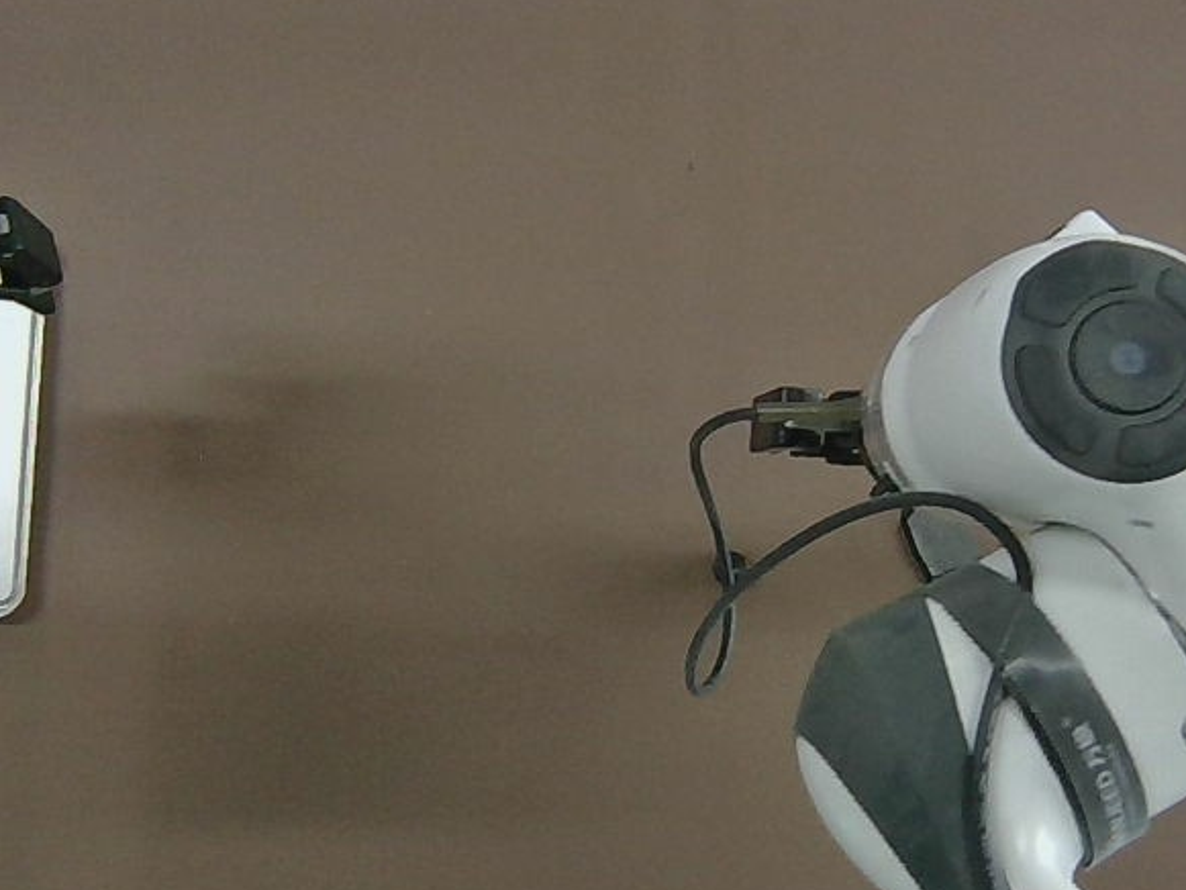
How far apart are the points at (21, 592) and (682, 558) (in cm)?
40.4
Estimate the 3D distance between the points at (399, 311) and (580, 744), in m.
0.294
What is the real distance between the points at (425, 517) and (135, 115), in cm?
32.1
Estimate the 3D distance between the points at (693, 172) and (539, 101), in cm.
11.1
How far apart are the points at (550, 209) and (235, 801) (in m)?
0.414
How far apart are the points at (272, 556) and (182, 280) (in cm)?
18.7
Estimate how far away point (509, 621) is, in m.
0.861
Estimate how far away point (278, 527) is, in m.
0.866
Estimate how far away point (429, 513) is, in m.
0.874
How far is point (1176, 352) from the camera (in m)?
0.394
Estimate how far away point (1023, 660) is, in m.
0.419
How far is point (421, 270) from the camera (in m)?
0.890
